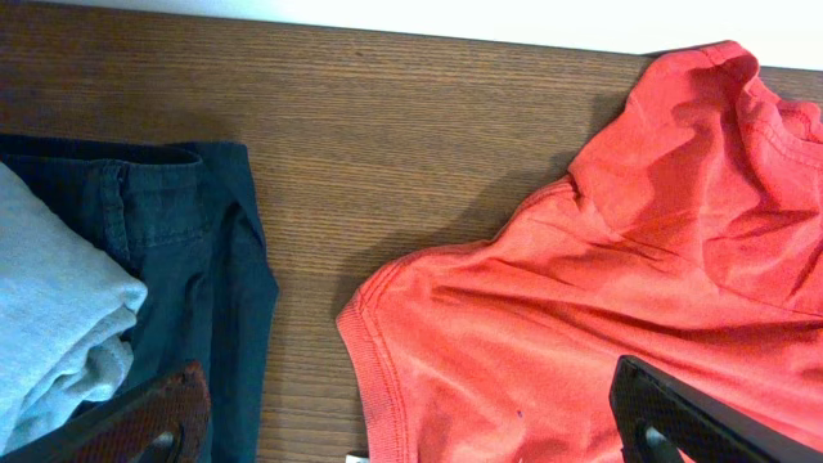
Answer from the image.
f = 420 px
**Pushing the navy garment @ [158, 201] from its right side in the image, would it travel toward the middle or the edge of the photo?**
The edge.

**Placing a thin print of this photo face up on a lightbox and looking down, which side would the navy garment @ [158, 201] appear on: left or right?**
Left.

